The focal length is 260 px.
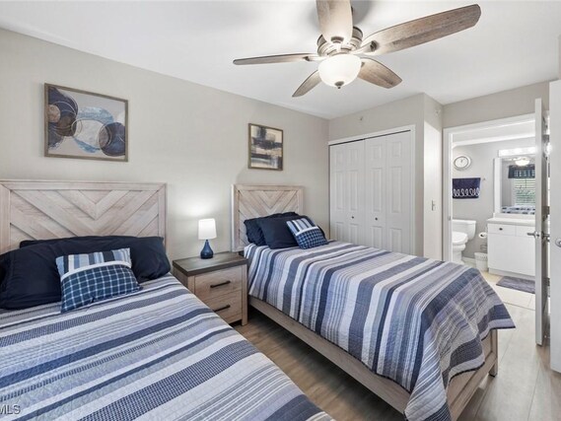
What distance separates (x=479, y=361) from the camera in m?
1.54

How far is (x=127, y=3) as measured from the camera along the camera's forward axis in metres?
1.57

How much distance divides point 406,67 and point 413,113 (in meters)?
0.83

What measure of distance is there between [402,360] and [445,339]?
25 cm

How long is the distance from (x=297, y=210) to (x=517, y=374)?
2504mm

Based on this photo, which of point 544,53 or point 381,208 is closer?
point 544,53

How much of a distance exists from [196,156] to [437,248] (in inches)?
123

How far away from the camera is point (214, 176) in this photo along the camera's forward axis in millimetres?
2860

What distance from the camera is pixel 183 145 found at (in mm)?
2625

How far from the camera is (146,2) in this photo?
5.14 feet

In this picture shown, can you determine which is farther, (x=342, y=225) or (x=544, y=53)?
(x=342, y=225)

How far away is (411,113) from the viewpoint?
3.20 meters

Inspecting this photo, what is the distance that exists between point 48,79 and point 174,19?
43.9 inches

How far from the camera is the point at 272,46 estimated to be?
80.6 inches

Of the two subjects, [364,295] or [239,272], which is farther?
[239,272]

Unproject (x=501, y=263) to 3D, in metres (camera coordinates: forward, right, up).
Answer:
(4.05, 3.25, -0.79)

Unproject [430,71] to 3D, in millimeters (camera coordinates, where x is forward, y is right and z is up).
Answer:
(2568, 1416, 1325)

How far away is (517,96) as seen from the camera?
299cm

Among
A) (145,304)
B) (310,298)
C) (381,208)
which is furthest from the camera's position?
(381,208)

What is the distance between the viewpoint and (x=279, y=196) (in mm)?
3410

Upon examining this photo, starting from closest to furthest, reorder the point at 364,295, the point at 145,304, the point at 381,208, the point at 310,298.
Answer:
1. the point at 145,304
2. the point at 364,295
3. the point at 310,298
4. the point at 381,208

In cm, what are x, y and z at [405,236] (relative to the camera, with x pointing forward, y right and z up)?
(329, 152, -31)

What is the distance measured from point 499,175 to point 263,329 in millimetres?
4663
